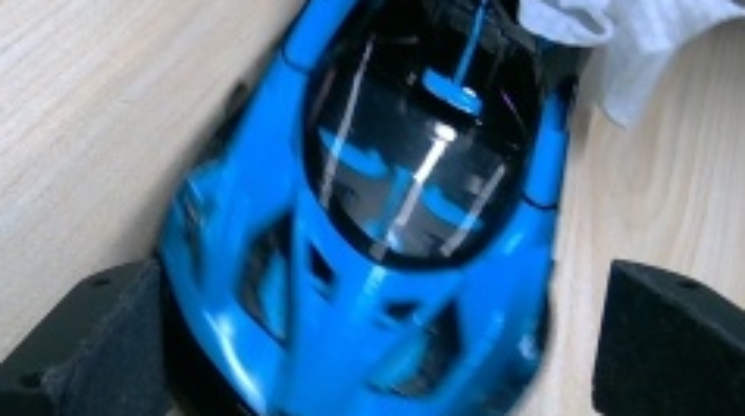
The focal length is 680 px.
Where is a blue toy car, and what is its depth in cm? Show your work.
Pixel: (358, 236)
Edges: (232, 111), (546, 311)
Apparent size = √((546 - 232)² + (311 - 111)²) = 372 px
True size ≈ 5.7 cm
Depth = focal length × true size / apparent size = 680 × 5.7 / 372 = 10.4 cm
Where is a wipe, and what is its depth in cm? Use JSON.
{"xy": [627, 14], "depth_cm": 15.0}
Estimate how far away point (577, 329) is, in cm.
14.9
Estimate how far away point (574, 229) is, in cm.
16.5
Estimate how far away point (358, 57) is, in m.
0.115
